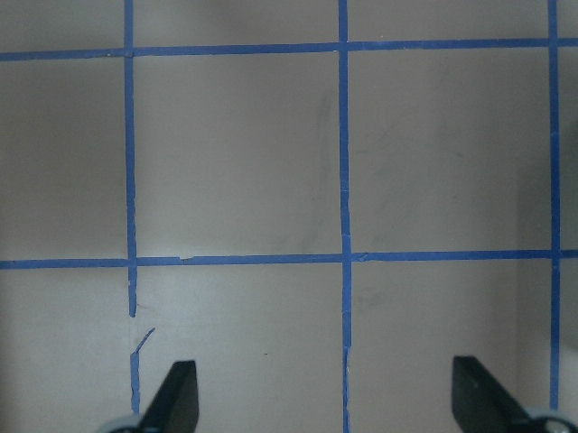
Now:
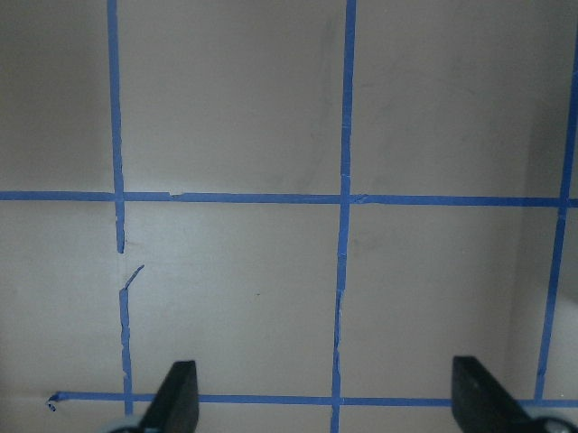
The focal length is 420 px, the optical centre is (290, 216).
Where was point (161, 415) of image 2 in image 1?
on the gripper
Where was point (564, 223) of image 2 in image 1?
[558, 273]
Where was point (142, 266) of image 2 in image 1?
[153, 329]
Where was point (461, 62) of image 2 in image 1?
[447, 129]
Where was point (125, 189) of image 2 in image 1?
[138, 255]
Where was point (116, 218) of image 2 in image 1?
[129, 283]
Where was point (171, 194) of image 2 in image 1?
[181, 258]
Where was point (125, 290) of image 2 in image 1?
[136, 353]
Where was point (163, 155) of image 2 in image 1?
[174, 222]
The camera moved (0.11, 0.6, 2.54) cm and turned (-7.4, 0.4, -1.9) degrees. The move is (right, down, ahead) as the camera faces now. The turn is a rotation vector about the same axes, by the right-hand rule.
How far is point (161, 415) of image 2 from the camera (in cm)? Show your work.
Same point in image 1: it moves with the camera, so can't triangulate
Estimated depth ~ 11.1 cm
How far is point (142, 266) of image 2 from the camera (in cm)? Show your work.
Same point in image 1: (153, 329)
Lens distortion: small
Corrected for the turn = (153, 329) rotated by (7.4, -0.4, 1.9) degrees = (151, 268)
Disparity in x = 151 - 142 = 9 px, too small to triangulate
Estimated depth ~ 47.3 cm
